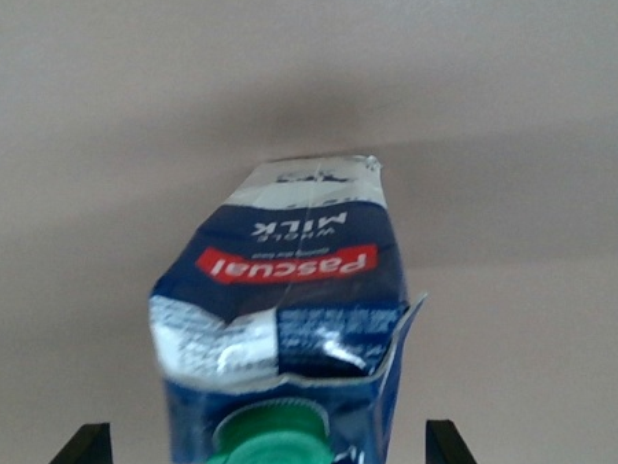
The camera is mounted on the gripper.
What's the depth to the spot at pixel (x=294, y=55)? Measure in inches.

Maybe 12.0 in.

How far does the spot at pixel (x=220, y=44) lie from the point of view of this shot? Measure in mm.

Somewhere near 308 mm.

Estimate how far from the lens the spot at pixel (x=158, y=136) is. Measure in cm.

The camera is 33.1 cm from the spot at pixel (x=158, y=136).

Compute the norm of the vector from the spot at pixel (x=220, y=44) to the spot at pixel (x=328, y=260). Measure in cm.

I get 19.3 cm.

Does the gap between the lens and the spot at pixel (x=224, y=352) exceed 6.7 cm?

Yep

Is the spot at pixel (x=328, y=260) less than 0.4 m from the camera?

Yep

